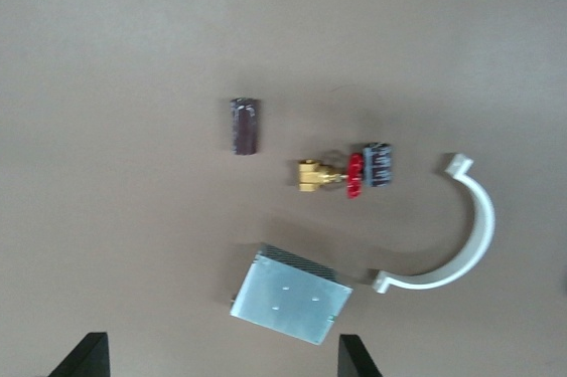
### how much left or right till im lined up with the red valve at (338, 172)
Answer in a sentence.
Relative to the jaws, the side-to-side position of the red valve at (338, 172) is 5 inches to the right.

### How far off is the capacitor at (245, 126) from the fingertips in each gripper direction? Answer in a sentence.
To touch the capacitor at (245, 126), the robot must shift its gripper 0 inches to the right, 5 inches up and 11 inches forward.

### how about the red valve at (338, 172), up or down from the tool axis in the gripper cam? Answer in a sentence.
To aim directly at the red valve at (338, 172), the end effector must shift, in its own camera frame, up.

### Quick one: depth of the red valve at (338, 172)? Tell me briefly.
The red valve at (338, 172) sits 18 inches from the camera.

